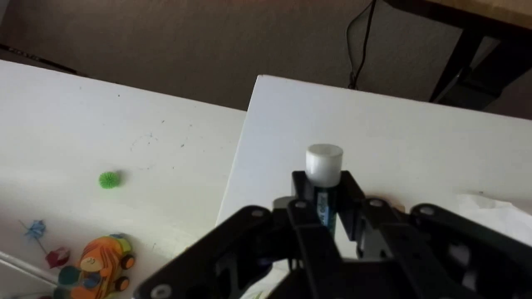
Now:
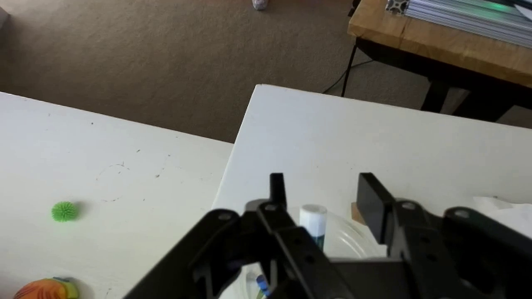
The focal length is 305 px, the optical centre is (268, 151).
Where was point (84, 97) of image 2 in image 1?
[109, 45]
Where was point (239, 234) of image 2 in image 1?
on the gripper
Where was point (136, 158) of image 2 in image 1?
[162, 129]
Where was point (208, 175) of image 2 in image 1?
[227, 145]
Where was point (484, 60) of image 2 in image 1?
[516, 12]
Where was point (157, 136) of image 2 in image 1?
[178, 107]
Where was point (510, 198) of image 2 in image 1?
[497, 193]
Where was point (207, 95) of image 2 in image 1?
[227, 34]
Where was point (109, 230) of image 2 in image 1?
[148, 195]
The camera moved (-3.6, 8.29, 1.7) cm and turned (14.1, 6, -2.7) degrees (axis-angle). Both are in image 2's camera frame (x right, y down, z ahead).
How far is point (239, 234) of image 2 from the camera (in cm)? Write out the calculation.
Match in image 1: it moves with the camera, so can't triangulate
Depth ~ 11.5 cm
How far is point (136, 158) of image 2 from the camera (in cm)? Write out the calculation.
Match in image 1: (162, 129)
Lens distortion: small
With the camera's turn undone = (162, 129) rotated by (-14.1, -6, 2.7) degrees = (123, 199)
Shift in y = 199 - 158 = 41 px
Pixels from centre = 199 - 151 = 48 px
Depth = (focal length * move down - pixels from centre * move ahead) / shift = (305 * 8.29 - 48 * 1.7) / 41 = (2528.45 - 81.6) / 41 = 2446.85 / 41 = 59.7 cm
